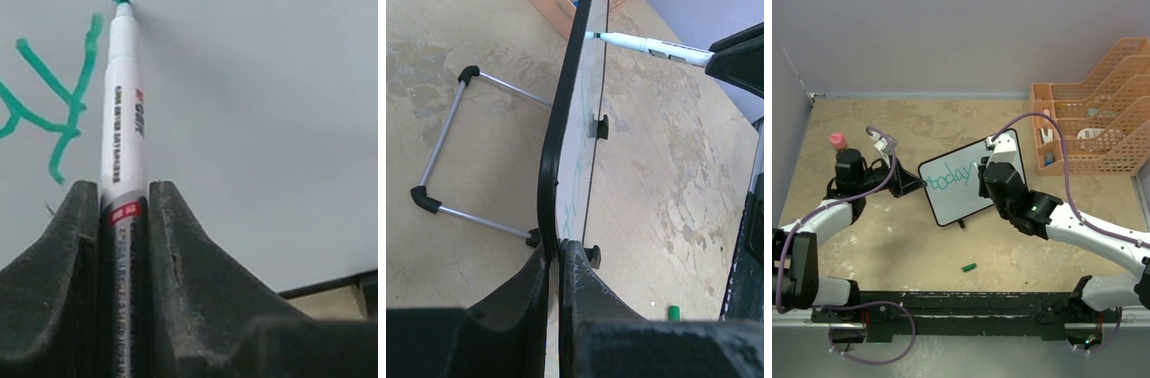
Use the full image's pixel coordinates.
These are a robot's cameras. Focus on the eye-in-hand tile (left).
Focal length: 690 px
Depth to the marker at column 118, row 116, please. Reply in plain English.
The marker at column 118, row 116 is at a depth of 16.2 centimetres.
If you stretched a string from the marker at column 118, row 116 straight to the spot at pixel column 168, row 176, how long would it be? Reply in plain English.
The actual distance between the marker at column 118, row 116 and the spot at pixel column 168, row 176 is close to 8.7 centimetres.
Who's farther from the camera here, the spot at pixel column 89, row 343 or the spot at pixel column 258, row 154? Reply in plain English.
Measured from the camera, the farther of the spot at pixel column 89, row 343 and the spot at pixel column 258, row 154 is the spot at pixel column 258, row 154.
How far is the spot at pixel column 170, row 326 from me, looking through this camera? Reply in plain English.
The image puts the spot at pixel column 170, row 326 at a depth of 8.1 centimetres.
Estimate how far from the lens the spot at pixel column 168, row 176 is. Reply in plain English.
Measured from the camera, the spot at pixel column 168, row 176 is 24.8 centimetres away.
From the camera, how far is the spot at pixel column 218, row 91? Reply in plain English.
The range from the camera to the spot at pixel column 218, row 91 is 22.5 centimetres.
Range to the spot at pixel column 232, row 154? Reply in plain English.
Seen from the camera, the spot at pixel column 232, row 154 lies at a depth of 24.5 centimetres.
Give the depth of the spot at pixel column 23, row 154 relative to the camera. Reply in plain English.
Looking through the camera, the spot at pixel column 23, row 154 is about 23.2 centimetres away.
